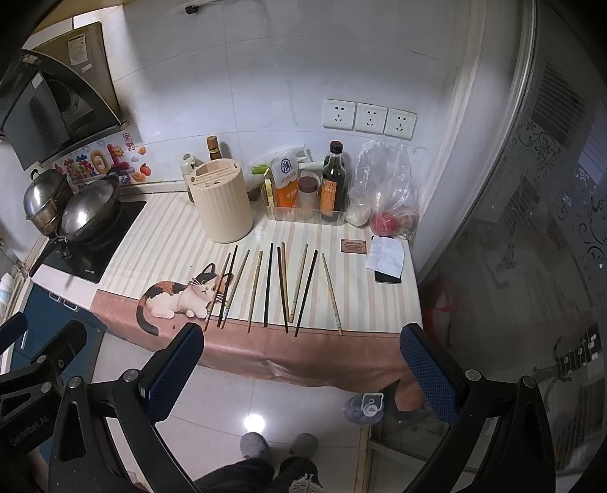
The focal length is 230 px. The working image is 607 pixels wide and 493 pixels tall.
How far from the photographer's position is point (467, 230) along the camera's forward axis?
1.925 feet

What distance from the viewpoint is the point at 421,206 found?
2.112 feet

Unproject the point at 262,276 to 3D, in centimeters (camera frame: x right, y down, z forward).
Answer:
(-11.1, 4.9, 59.5)

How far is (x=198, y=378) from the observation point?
106.1 cm

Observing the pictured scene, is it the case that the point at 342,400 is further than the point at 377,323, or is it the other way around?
the point at 342,400

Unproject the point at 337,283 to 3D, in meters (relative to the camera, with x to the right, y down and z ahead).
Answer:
(0.080, 0.067, 0.585)

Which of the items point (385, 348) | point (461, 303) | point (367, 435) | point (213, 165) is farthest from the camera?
point (367, 435)

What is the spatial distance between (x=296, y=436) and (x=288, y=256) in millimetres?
936

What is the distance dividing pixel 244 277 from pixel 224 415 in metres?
0.886

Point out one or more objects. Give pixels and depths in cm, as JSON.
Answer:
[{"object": "phone", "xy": [385, 277], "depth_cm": 59.2}]

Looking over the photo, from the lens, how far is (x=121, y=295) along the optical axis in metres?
0.531

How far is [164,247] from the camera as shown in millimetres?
645

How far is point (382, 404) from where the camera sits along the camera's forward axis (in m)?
0.820

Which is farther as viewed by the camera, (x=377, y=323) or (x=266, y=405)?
(x=266, y=405)

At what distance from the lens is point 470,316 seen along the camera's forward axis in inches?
25.67

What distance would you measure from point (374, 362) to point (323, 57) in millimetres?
739

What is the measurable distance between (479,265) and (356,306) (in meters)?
0.465

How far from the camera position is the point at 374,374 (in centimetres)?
48.4
